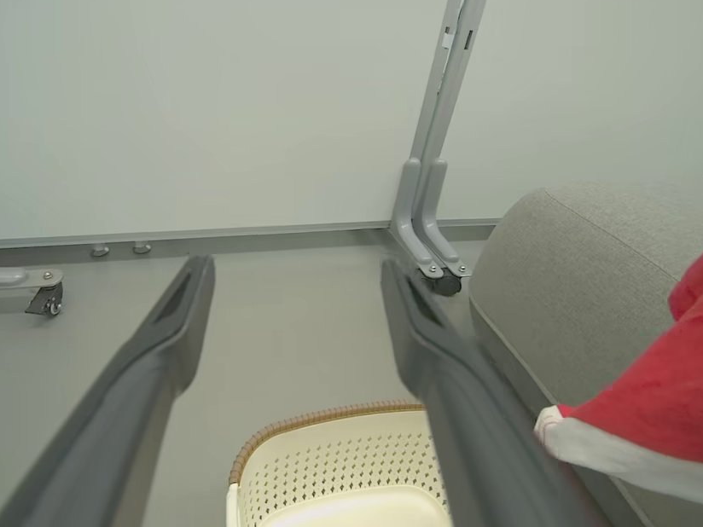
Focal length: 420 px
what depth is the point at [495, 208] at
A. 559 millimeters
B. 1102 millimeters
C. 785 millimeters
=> B
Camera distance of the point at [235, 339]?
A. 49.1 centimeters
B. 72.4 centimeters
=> B
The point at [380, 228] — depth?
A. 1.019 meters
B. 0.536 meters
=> A
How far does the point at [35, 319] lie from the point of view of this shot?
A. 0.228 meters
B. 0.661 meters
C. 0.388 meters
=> B
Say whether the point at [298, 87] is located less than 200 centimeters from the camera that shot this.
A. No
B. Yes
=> B
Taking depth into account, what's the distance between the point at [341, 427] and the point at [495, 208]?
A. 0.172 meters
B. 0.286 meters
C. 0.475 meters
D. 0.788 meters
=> D
